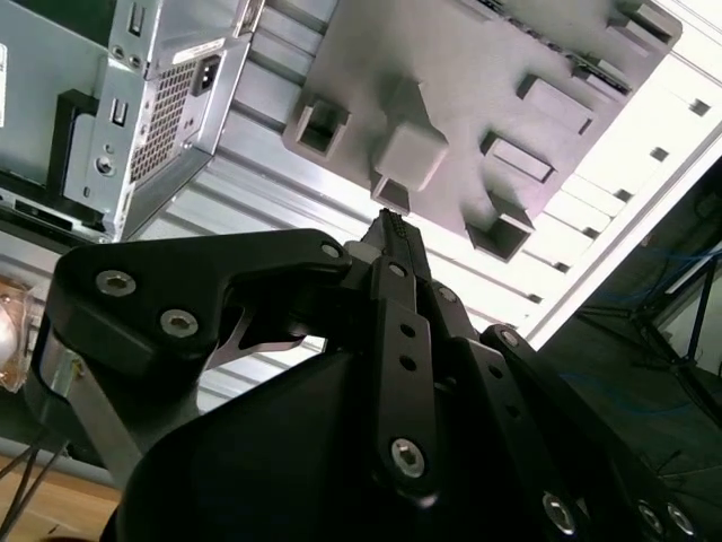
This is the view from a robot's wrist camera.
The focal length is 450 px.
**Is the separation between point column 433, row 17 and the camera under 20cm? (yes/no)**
no

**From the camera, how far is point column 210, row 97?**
32.8cm from the camera.

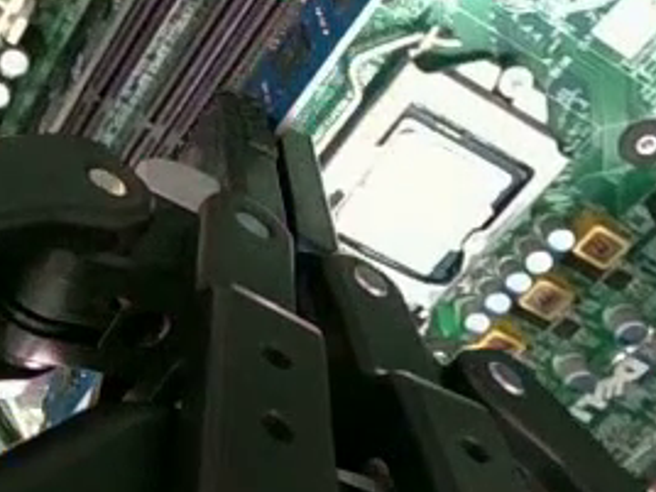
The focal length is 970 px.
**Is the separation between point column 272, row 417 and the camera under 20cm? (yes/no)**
yes

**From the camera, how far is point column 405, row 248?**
23.5cm from the camera.

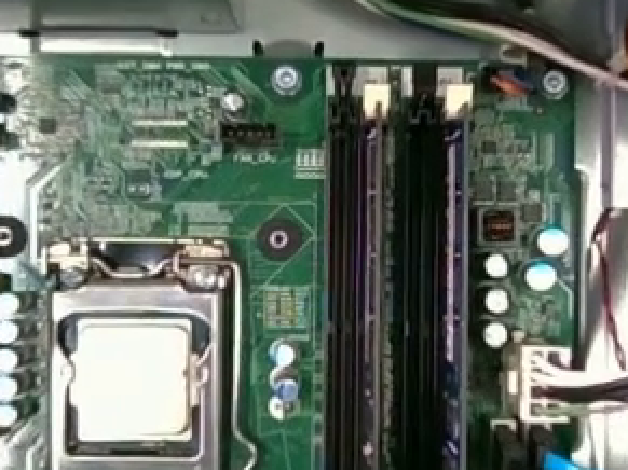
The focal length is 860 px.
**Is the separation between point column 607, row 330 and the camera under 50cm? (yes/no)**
yes

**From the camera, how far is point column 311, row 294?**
23.2cm from the camera.

